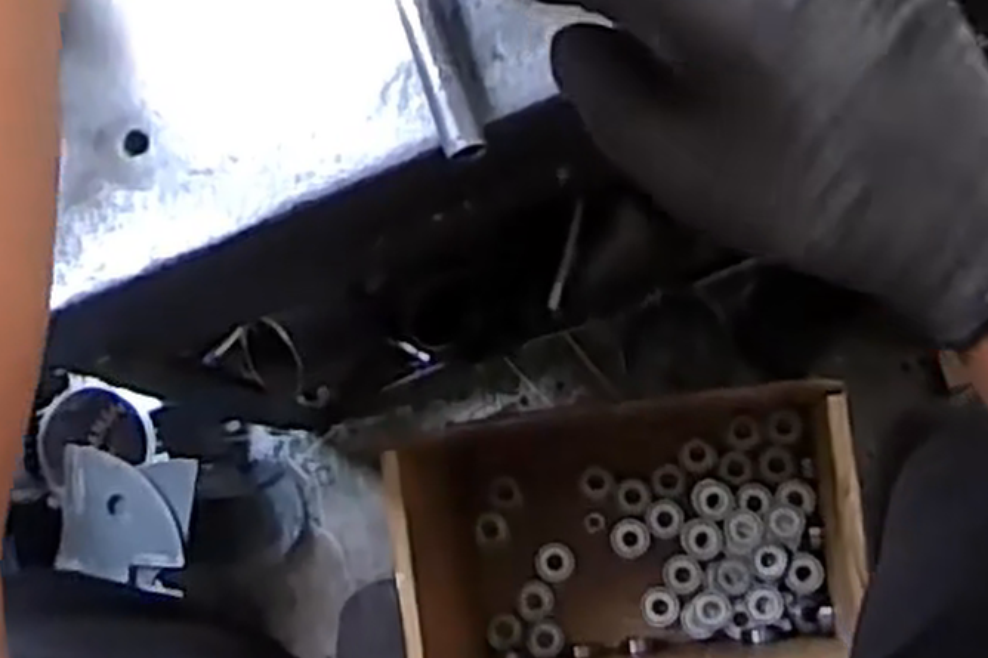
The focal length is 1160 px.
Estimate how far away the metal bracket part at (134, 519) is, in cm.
86.7
